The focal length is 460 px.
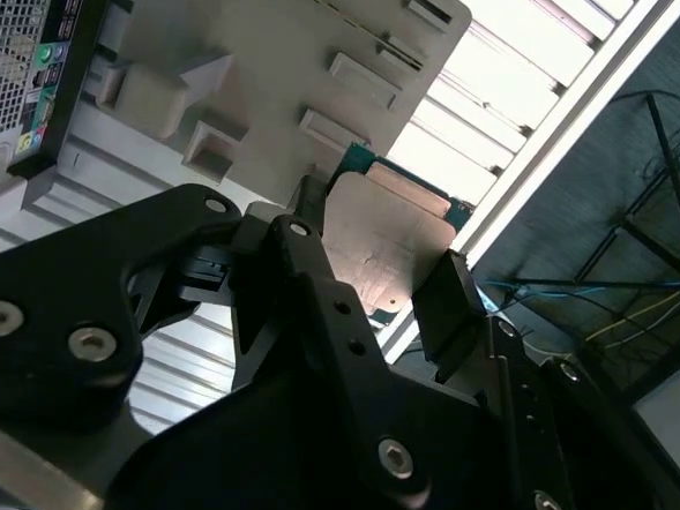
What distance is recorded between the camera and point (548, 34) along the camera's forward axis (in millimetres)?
344

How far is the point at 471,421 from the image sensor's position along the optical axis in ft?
0.274

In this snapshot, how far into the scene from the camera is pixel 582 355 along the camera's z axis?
1488 millimetres

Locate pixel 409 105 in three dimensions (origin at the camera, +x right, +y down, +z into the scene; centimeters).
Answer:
(5.5, -11.9, 36.1)

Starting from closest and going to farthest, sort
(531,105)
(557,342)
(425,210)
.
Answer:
1. (425,210)
2. (531,105)
3. (557,342)

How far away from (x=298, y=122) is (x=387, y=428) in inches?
13.13

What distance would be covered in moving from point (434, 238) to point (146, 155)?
32.3cm

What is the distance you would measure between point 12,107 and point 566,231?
1.364m

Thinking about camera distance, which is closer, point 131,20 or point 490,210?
point 131,20

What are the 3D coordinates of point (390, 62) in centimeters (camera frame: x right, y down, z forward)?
(3.6, -13.7, 32.5)

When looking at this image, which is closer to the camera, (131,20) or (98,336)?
(98,336)

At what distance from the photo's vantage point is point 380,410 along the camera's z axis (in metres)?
0.067

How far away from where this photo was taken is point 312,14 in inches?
13.05

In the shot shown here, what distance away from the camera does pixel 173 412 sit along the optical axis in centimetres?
53.5

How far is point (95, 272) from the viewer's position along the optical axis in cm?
7.2

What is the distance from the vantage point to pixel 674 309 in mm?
1455

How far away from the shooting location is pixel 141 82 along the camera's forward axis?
223 millimetres

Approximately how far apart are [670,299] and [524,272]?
48.7 centimetres

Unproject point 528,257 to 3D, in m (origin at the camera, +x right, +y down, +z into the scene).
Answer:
(0.574, 0.009, 1.378)

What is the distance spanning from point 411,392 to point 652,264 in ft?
5.240

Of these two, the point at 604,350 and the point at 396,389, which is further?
the point at 604,350

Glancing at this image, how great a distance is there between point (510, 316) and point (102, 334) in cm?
150.9

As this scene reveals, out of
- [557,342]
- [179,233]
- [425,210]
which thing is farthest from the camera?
[557,342]
